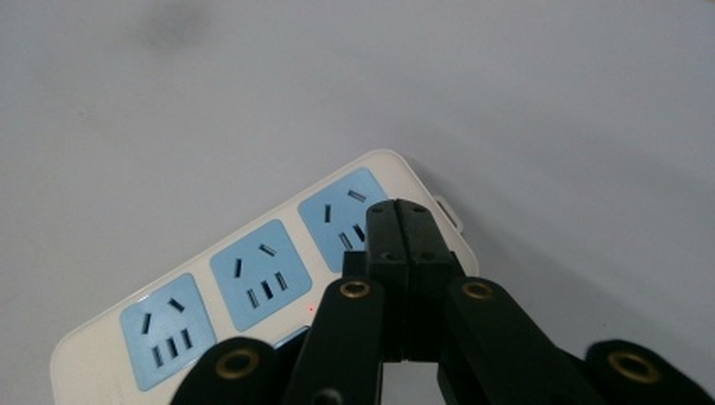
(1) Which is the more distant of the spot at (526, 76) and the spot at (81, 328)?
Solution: The spot at (526, 76).
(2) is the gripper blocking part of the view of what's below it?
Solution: yes, it's covering part of what's below it.
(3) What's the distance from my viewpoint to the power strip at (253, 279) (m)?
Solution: ~0.143 meters.
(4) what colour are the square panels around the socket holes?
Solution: they're light blue.
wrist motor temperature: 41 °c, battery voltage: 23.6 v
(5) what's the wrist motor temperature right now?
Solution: 41 °c
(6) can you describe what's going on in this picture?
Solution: a power strip with a row of socket panels is lying at an angle on a plain, pale surface. a dark gripper reaches in from the bottom of the view with its fingers together, covering part of the strip.
